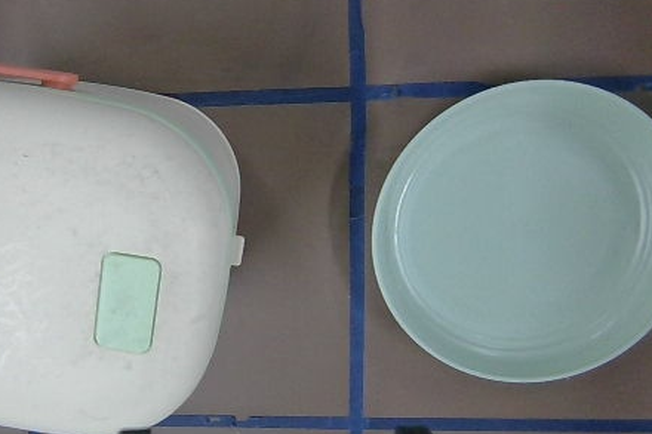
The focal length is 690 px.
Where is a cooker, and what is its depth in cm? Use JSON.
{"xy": [34, 261], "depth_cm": 29.8}
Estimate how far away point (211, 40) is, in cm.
45.2
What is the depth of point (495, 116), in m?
0.43
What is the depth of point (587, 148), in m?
0.43
